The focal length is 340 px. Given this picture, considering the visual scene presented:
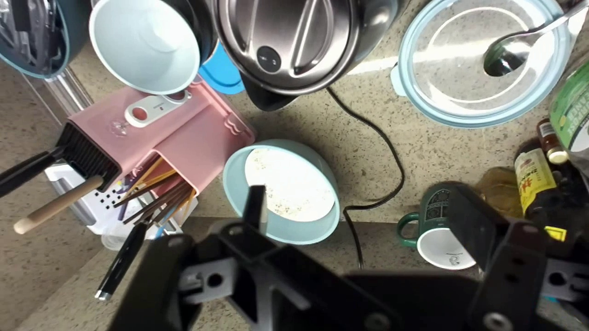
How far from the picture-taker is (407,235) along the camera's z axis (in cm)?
56.0

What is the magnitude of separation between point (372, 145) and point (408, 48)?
0.551 ft

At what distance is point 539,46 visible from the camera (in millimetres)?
397

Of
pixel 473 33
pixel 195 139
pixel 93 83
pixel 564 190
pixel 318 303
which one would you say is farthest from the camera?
pixel 93 83

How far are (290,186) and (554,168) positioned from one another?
15.43 inches

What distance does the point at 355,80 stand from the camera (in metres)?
0.511

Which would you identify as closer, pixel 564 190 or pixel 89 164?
pixel 564 190

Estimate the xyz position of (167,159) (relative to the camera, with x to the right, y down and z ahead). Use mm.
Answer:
(-194, -10, 507)

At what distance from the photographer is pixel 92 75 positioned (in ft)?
2.322

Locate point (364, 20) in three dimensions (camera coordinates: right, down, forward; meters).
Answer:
(0.047, -0.103, 0.237)

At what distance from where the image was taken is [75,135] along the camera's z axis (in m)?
0.451

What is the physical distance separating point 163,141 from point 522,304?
1.694 feet

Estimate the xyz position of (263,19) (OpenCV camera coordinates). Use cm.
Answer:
(-2.3, -10.1, 23.3)

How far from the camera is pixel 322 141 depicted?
59.9cm

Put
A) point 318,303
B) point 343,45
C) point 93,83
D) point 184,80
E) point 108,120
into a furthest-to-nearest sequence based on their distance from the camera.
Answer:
point 93,83 > point 184,80 > point 108,120 > point 343,45 > point 318,303

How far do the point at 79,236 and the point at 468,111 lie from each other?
2.846 ft

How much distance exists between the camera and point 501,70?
41.2cm

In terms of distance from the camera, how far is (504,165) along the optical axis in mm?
503

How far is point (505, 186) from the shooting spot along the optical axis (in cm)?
48.6

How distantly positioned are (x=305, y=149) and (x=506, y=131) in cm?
29.6

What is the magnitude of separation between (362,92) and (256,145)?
0.183 metres

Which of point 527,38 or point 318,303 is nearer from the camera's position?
point 318,303
